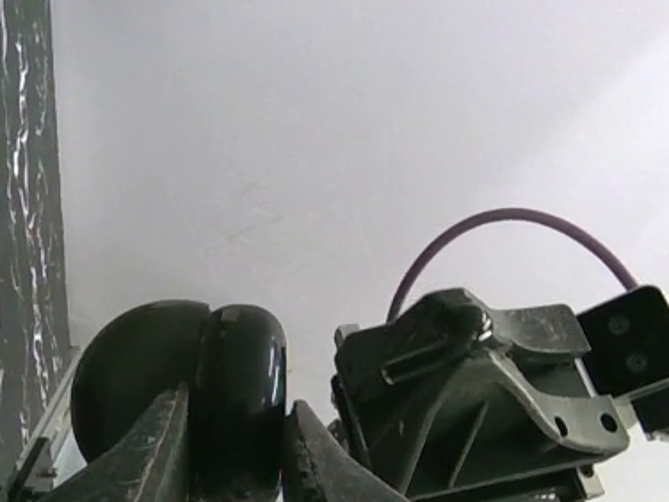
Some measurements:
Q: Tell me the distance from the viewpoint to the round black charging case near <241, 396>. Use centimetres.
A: It's 13.6 centimetres away.
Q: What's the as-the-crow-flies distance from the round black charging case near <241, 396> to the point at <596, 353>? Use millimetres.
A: Around 229 millimetres.
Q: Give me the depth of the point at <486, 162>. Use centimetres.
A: Somewhere near 78.4 centimetres.
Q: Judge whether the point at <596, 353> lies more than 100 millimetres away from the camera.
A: yes
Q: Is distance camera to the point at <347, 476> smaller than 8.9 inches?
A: yes
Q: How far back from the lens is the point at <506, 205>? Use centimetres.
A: It's roughly 79.9 centimetres from the lens.
